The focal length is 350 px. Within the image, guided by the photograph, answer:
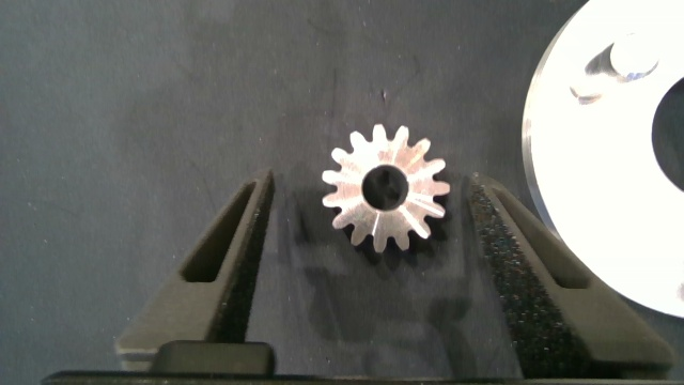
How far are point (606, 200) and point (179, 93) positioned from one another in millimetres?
172

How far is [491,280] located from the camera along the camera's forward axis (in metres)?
0.136

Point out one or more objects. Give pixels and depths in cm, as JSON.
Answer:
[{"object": "loose planetary gear", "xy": [386, 187], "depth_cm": 13.4}]

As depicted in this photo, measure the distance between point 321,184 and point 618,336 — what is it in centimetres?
10.0

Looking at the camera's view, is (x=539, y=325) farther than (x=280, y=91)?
No

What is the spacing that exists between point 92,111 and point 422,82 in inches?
5.32

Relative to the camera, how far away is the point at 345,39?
5.45 inches

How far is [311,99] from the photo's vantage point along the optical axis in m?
0.139

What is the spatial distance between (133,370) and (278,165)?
0.089m

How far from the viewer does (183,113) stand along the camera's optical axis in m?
0.140

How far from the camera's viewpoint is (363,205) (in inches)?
4.63

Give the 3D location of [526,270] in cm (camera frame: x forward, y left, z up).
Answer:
(8.3, -4.4, -1.9)

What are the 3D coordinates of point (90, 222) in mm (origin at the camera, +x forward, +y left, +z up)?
(141, 103, -13)

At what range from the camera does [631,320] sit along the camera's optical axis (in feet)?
0.225

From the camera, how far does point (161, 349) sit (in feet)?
0.199

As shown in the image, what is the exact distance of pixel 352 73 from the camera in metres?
0.138
